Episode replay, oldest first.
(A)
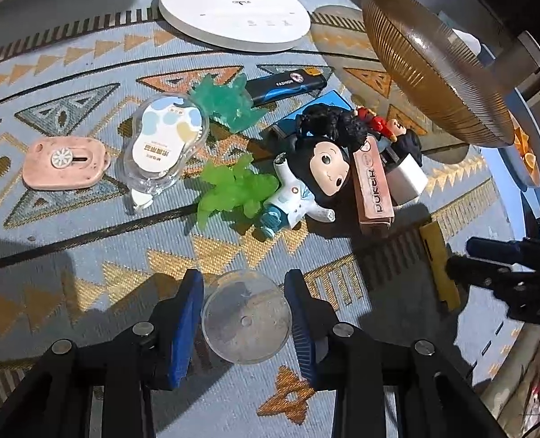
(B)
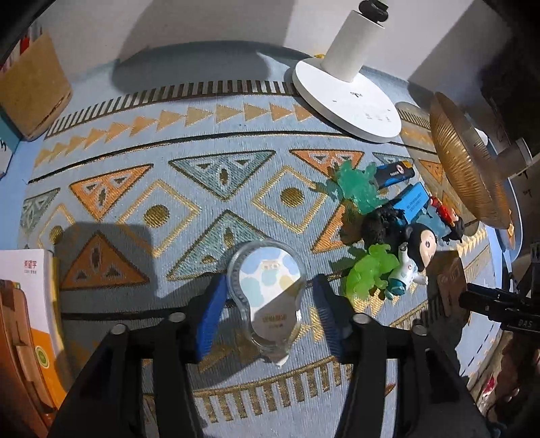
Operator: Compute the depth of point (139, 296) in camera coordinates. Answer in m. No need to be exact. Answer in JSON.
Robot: {"estimate_m": 0.11}
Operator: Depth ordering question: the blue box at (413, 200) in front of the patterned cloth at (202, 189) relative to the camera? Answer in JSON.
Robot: {"estimate": false}
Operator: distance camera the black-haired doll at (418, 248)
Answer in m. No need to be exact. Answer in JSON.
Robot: {"estimate_m": 0.13}
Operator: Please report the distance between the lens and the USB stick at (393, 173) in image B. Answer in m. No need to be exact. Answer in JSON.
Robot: {"estimate_m": 0.18}
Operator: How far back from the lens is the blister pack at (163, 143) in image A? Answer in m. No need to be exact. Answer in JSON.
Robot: {"estimate_m": 0.14}
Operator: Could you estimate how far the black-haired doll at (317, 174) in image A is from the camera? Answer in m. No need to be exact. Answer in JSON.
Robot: {"estimate_m": 0.15}
